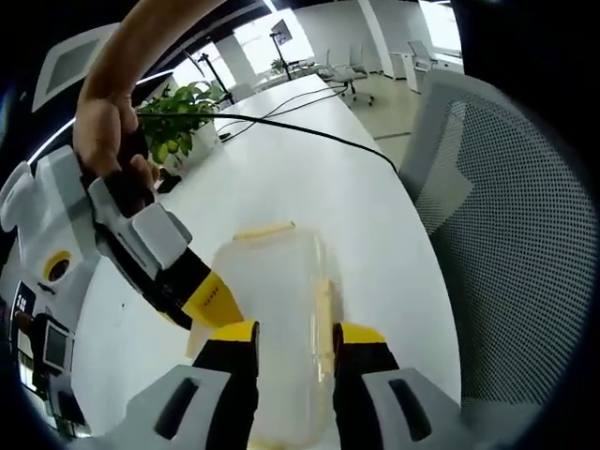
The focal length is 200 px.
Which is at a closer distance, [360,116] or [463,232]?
[463,232]

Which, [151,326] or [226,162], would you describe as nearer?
[151,326]

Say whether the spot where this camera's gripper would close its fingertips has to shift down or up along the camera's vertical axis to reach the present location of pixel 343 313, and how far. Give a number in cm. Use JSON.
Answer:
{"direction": "down", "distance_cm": 2.9}

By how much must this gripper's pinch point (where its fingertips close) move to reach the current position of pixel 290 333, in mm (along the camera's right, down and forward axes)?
(-5, 53, 59)

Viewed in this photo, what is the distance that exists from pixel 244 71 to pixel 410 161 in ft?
17.806

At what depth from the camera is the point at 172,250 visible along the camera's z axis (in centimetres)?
8.0

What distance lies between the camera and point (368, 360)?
67 millimetres

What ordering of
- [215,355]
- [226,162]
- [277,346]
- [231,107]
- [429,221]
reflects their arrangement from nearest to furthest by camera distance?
[215,355] < [277,346] < [429,221] < [226,162] < [231,107]

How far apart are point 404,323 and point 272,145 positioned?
480 millimetres

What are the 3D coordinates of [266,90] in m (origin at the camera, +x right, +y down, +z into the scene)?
(-0.262, -1.204, 1.374)

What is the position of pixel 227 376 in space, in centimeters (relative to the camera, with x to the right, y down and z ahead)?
(-2.4, 5.0, 5.2)

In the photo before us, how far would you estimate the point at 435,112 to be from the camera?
0.162 meters

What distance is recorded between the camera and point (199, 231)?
35.6 centimetres

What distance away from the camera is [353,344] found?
79 millimetres

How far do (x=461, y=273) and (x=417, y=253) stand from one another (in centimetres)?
6.3

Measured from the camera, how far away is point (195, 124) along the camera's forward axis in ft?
1.850

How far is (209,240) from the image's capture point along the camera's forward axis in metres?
0.325

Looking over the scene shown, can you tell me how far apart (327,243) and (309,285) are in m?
0.056

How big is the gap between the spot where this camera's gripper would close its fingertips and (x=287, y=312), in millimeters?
84

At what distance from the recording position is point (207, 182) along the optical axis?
1.605 feet

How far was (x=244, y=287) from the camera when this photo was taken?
239 millimetres

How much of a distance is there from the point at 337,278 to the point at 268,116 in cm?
72.1

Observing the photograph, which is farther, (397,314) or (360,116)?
(360,116)

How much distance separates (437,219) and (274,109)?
804mm

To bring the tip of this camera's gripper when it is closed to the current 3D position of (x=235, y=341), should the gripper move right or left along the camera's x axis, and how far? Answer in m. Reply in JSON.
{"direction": "left", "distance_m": 0.027}

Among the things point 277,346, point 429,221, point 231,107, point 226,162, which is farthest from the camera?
point 231,107

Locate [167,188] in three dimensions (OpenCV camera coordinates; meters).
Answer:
(-0.482, -0.157, 0.612)
